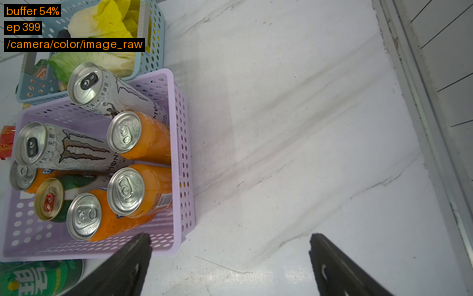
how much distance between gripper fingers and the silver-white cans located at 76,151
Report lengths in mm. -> 265 mm
